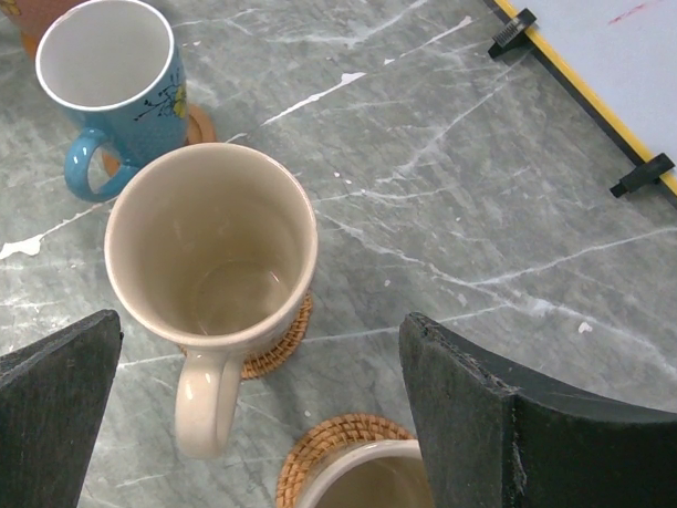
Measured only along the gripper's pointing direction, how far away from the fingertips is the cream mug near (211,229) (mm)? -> 111
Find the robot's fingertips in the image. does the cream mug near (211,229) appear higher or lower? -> higher
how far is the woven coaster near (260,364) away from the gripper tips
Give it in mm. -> 188
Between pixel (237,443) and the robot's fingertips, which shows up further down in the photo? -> pixel (237,443)
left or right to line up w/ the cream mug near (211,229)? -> left
